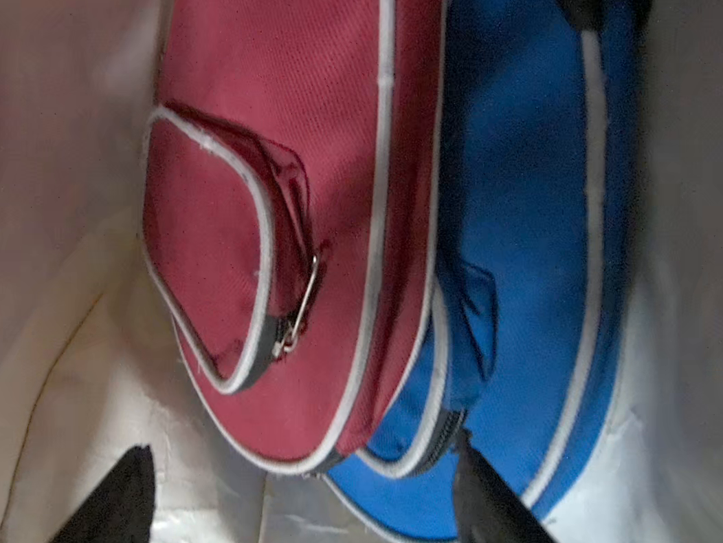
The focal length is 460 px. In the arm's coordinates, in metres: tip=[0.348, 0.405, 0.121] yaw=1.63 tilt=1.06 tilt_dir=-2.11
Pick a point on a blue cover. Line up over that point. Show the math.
Blue cover: at (518, 249)
Spot straight below the gripper: (503, 415)
Gap right in the image ~ 0.005 m
Gap up in the image ~ 0.044 m
Image right, in the arm's axes = (cos(yaw), sin(yaw)) = (cos(1.63), sin(1.63)) = (-0.059, 0.998)
Image up, in the arm's axes = (-sin(yaw), cos(yaw)) = (-0.998, -0.059)
Move = gap right * image right + gap up * image up = 0.005 * (-0.059, 0.998) + 0.044 * (-0.998, -0.059) = (-0.044, 0.002) m
Target = tip + move = (0.348, 0.405) + (-0.044, 0.002) = (0.304, 0.407) m
Length of the move = sqrt((-0.044)**2 + 0.002**2) = 0.044 m
Lined up already (within 0.02 m)? 0.044 >= 0.02, so no
